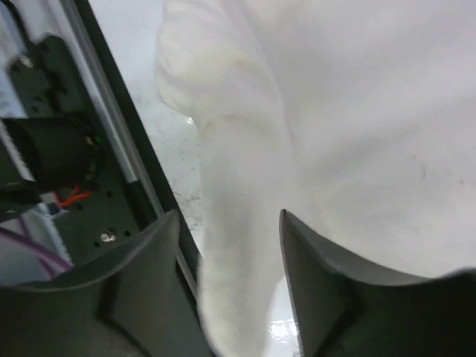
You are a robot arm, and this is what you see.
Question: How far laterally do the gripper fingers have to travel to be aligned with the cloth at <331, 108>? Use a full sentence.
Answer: To be in line with the cloth at <331, 108>, the fingertips should slide 7.1 centimeters to the right.

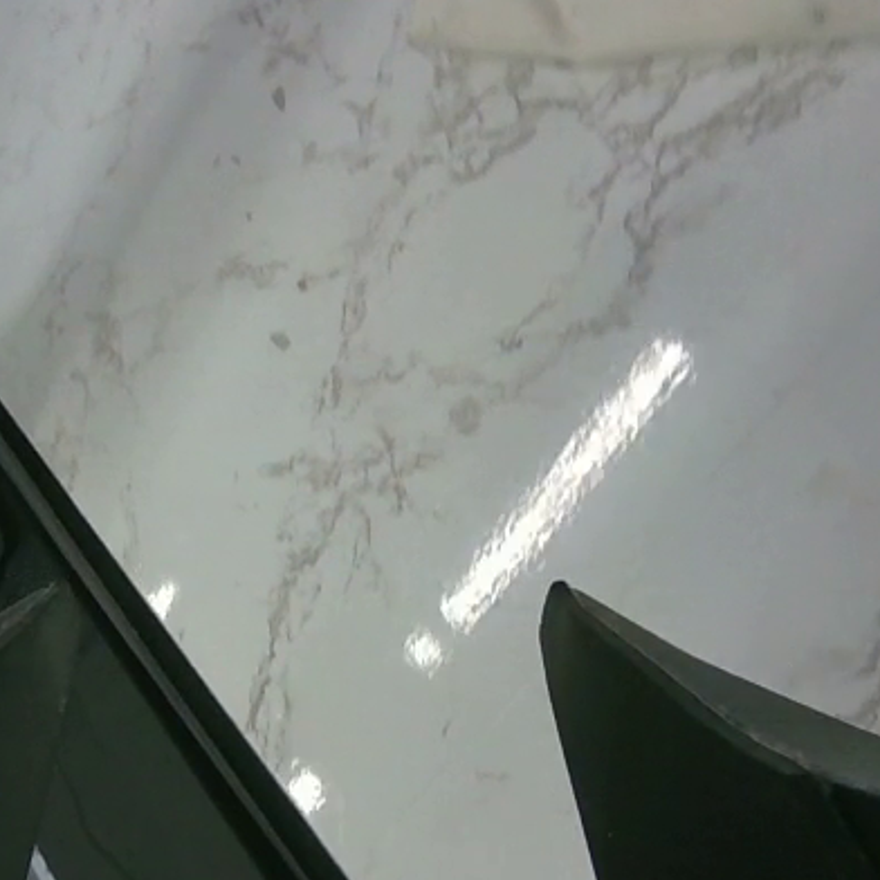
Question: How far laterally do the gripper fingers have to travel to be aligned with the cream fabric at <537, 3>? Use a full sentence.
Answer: To be in line with the cream fabric at <537, 3>, the fingertips should slide 8.1 centimeters to the right.

